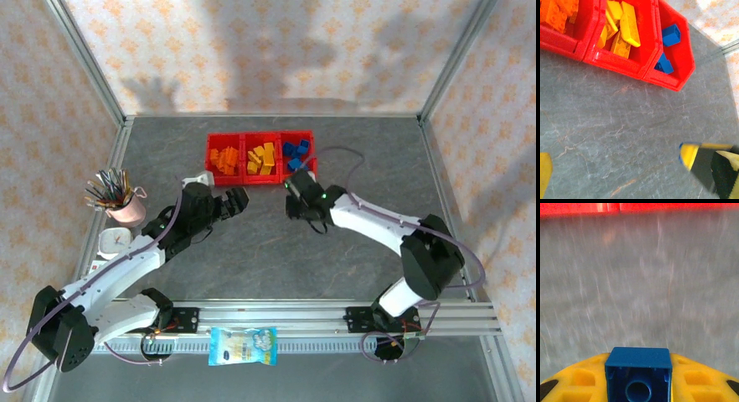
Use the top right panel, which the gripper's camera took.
Is the bins at (663, 81) still farther away than 20 cm along the line the tool tip is pointing? Write 1 for yes and 0 for no.
1
Gripper needs to go left or right to reach the bins at (663, 81)?
Right.
